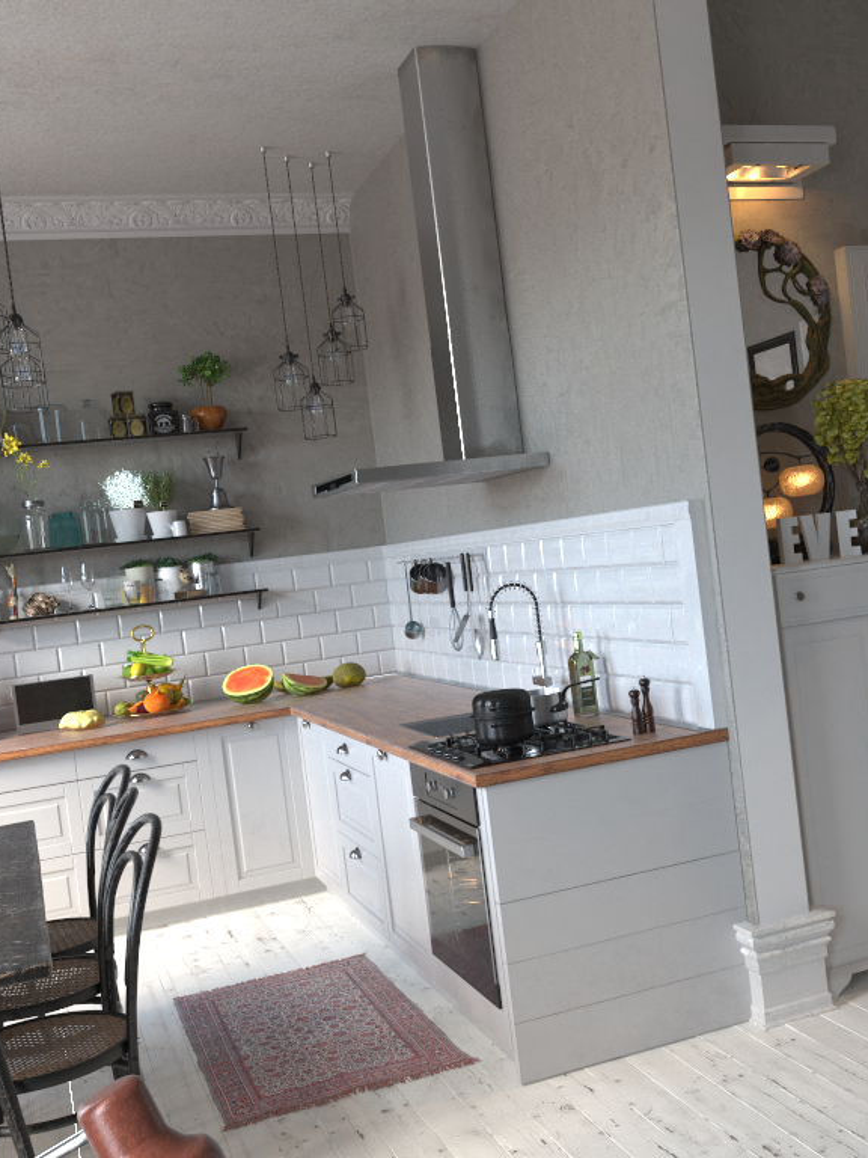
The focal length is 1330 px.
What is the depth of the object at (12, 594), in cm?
616.5
